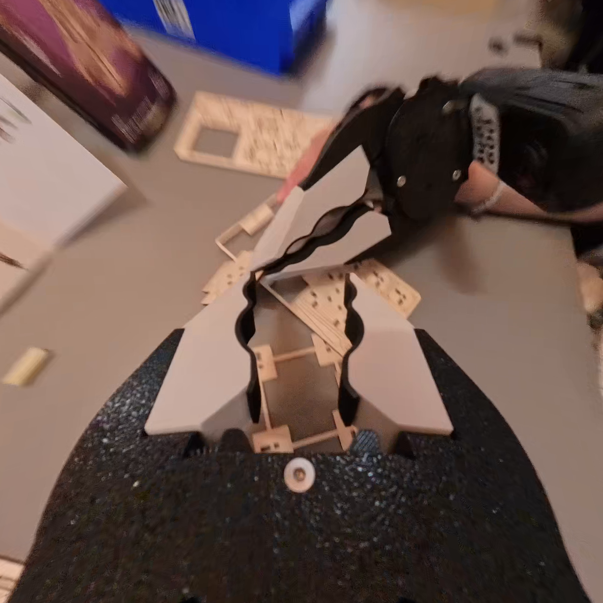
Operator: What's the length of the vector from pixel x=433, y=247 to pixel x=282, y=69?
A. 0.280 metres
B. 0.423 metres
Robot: A
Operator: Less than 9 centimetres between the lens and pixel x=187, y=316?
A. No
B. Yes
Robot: A
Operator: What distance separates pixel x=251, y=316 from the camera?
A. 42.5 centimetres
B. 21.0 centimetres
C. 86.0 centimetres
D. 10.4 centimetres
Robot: D
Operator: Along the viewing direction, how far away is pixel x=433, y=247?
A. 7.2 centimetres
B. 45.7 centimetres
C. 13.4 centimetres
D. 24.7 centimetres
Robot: D
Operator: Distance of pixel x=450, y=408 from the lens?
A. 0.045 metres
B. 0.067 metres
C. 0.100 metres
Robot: B
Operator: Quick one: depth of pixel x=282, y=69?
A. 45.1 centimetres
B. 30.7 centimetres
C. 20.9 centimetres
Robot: B
